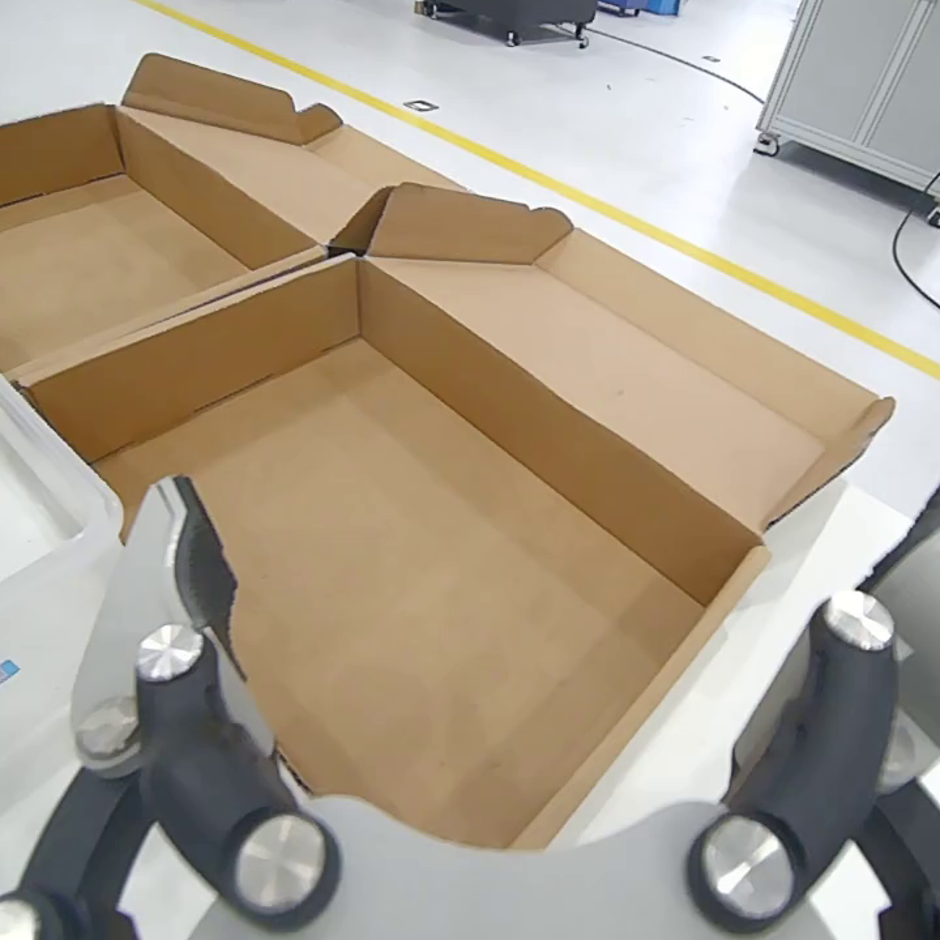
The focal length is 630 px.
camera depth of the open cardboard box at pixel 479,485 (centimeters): 40.0
